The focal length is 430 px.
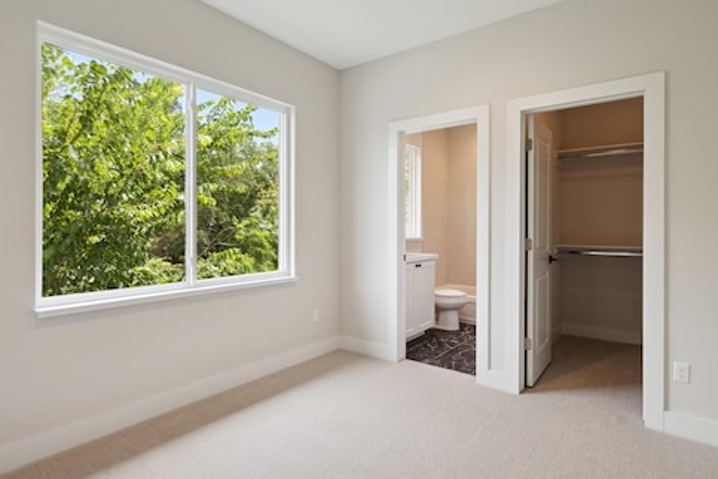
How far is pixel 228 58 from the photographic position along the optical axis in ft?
10.0

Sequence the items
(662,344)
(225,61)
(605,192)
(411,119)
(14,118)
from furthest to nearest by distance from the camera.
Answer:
(605,192)
(411,119)
(225,61)
(662,344)
(14,118)

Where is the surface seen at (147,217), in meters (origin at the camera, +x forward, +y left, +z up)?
(2.66, 1.34, 0.14)

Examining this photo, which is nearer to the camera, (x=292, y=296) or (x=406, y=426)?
(x=406, y=426)

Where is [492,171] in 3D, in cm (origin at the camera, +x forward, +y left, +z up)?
(315, -97, 50)

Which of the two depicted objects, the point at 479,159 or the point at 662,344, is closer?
the point at 662,344

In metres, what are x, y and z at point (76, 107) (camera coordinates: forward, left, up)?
(2.36, 1.60, 0.74)

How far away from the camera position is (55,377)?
7.16ft

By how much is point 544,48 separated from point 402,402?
2.59 metres

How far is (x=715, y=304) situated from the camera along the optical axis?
2391 mm

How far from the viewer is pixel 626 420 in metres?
2.65

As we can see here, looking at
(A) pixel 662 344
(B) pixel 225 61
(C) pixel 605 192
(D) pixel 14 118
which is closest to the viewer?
(D) pixel 14 118

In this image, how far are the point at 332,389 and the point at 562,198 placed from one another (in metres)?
3.36

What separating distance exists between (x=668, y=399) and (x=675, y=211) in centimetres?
108

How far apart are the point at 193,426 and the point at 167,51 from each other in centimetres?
232

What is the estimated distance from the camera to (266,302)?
3399 mm

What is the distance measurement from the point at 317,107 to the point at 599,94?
2229 millimetres

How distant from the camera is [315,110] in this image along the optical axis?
3.84 metres

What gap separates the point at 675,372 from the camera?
8.24 ft

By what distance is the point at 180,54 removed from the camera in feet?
9.02

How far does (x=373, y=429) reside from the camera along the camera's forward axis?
2512mm

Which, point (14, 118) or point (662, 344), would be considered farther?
point (662, 344)

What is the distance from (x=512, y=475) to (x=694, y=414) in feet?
4.03
